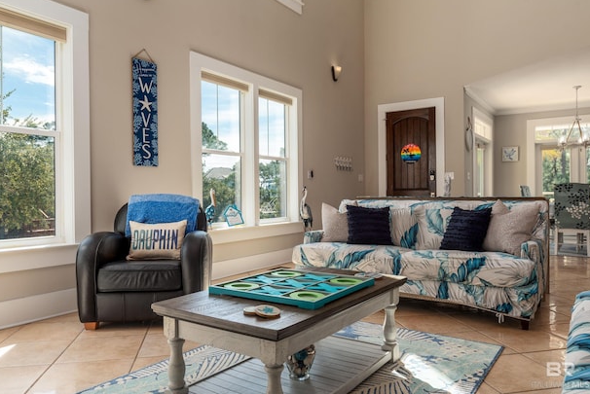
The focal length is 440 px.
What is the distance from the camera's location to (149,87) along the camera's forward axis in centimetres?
384

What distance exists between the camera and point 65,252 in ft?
10.7

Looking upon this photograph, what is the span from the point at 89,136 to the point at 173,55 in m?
1.17

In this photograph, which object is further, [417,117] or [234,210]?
[417,117]

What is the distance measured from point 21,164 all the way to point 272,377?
2670 millimetres

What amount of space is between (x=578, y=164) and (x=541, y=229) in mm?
6387

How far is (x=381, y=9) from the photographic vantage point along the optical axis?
7.03 metres

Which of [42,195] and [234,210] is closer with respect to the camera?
[42,195]

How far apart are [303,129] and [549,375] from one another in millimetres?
4215

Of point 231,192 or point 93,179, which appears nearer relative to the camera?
point 93,179

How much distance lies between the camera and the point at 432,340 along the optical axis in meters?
2.62

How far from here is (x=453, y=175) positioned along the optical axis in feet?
21.1

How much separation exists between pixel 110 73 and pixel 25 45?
0.60 m

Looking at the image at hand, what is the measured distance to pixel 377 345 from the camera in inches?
91.9

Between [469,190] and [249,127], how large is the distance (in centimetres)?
373

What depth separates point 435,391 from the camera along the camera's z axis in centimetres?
196

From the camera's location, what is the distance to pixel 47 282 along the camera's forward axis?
320 cm

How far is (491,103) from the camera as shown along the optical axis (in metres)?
7.91

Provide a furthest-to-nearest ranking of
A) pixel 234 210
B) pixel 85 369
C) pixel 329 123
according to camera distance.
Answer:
pixel 329 123 → pixel 234 210 → pixel 85 369

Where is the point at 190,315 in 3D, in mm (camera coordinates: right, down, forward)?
(-398, 452, 1663)

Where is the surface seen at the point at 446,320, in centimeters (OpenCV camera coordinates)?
(107, 87, 306)

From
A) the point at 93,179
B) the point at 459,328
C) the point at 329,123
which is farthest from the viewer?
the point at 329,123

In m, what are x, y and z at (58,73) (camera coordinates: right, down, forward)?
(-1.81, -0.95, 3.35)
